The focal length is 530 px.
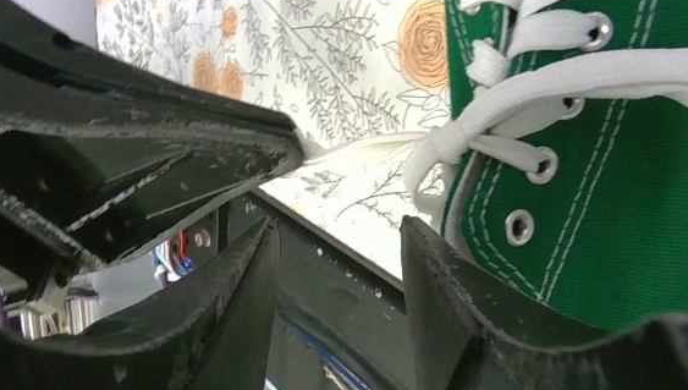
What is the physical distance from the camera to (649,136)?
0.425ft

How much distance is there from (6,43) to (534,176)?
0.504 ft

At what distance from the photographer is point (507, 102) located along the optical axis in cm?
12.8

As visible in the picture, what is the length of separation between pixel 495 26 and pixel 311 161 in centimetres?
7.7

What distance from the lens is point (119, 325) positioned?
7.7cm

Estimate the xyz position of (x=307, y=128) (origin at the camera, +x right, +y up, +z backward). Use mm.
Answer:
(-21, 38, -298)

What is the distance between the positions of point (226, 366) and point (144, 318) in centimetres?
1.5

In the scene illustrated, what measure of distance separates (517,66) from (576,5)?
20 mm

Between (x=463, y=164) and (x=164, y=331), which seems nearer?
(x=164, y=331)

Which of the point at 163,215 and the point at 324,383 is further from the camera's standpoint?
the point at 324,383

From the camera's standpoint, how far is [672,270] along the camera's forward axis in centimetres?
13.2

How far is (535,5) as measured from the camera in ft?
0.43

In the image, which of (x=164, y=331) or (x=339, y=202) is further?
(x=339, y=202)

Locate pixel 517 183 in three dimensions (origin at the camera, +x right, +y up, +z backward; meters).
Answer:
(0.045, 0.003, -0.138)

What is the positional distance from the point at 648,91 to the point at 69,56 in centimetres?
16.1

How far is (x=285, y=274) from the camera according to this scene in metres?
0.34

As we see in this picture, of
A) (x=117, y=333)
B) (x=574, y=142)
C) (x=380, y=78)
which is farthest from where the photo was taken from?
(x=380, y=78)

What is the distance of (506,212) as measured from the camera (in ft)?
0.46

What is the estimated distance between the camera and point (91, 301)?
0.76 metres

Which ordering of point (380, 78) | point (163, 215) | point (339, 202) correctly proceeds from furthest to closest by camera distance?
point (339, 202) > point (380, 78) > point (163, 215)

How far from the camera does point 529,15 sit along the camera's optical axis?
131 mm

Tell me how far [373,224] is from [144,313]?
7.54 inches

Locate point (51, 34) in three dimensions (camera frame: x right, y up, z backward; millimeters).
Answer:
(-92, 50, -162)
